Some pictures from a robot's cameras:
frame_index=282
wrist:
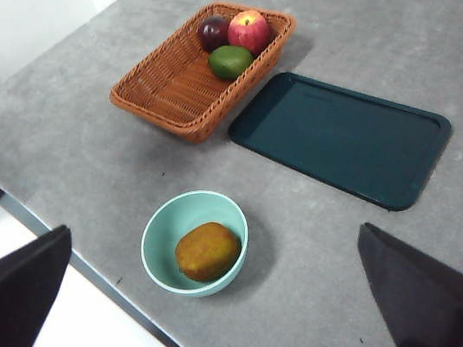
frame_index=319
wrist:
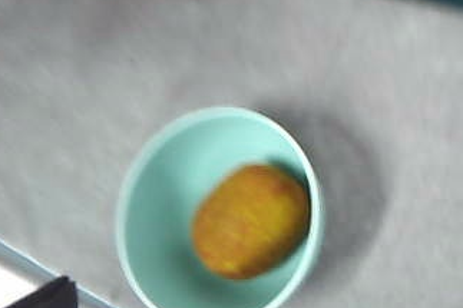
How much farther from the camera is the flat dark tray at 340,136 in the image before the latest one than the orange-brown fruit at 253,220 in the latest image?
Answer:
188 millimetres
